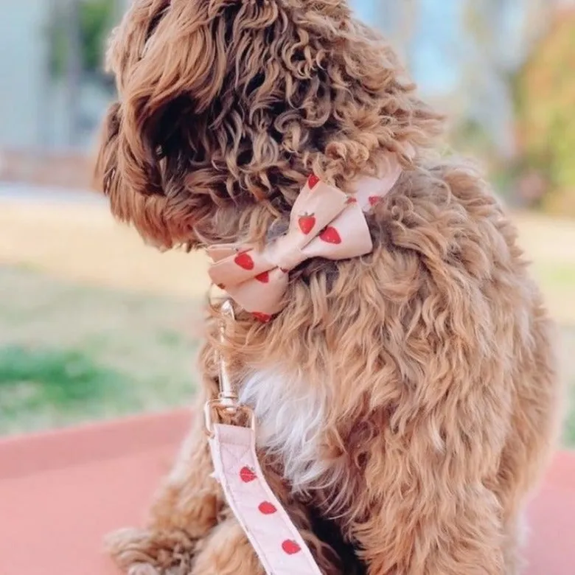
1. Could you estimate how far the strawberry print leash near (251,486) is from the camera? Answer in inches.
It's 28.2 in away.
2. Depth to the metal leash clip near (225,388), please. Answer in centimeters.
That's 71.9 cm.
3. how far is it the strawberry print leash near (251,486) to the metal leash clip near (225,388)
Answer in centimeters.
Close to 5.4 cm.
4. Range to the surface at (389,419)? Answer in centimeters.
Somewhere near 68.9 cm.
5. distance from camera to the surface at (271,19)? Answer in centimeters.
That's 68.5 cm.
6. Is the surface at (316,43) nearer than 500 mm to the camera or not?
no
